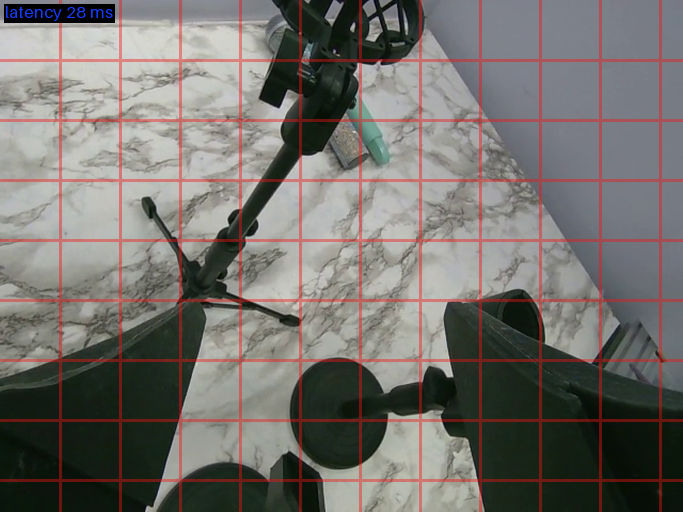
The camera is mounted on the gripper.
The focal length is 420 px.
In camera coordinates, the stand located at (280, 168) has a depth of 21.0 cm.
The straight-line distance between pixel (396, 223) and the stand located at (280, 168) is 39.1 cm.
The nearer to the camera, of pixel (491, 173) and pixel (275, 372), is pixel (275, 372).
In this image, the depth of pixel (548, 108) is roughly 77.2 cm.
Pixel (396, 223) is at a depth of 58.6 cm.
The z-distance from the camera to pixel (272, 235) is 48.0 cm.
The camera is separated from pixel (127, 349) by 9.8 cm.
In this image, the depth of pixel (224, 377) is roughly 39.6 cm.
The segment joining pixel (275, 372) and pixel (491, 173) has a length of 54.4 cm.
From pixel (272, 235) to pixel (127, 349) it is 38.7 cm.
